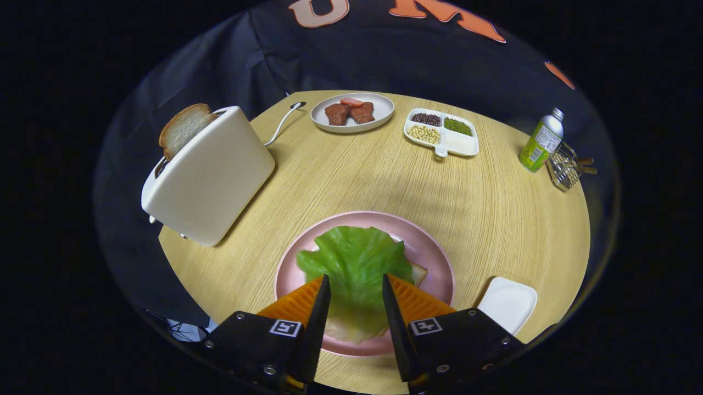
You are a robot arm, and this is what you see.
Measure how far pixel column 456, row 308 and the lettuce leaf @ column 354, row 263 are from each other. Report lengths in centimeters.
15.0
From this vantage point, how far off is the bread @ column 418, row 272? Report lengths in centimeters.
17.2
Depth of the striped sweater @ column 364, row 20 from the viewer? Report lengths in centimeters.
Not in the image.
